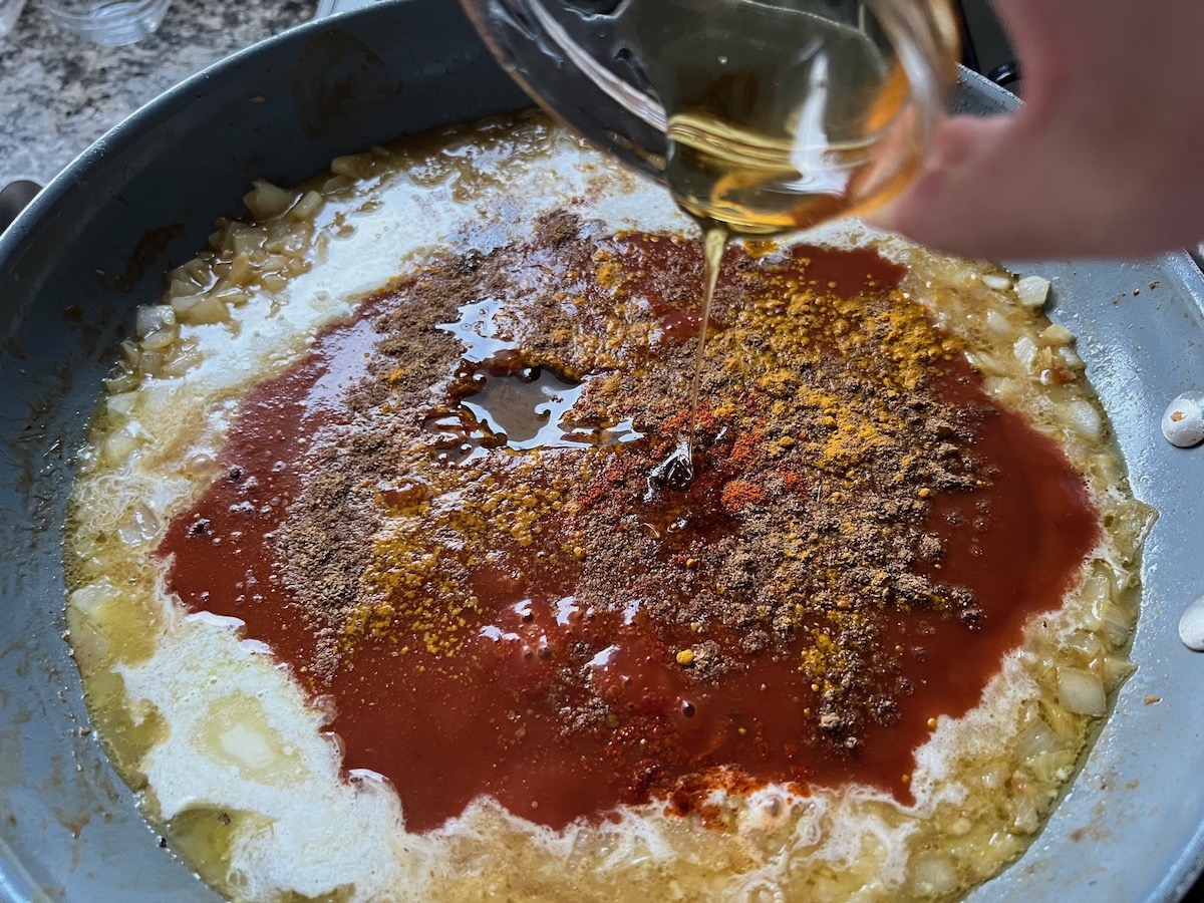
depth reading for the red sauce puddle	28.5 centimeters
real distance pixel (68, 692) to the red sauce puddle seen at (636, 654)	13.3 centimeters
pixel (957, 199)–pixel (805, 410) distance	11.2 centimeters
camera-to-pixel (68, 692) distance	29.0 centimeters
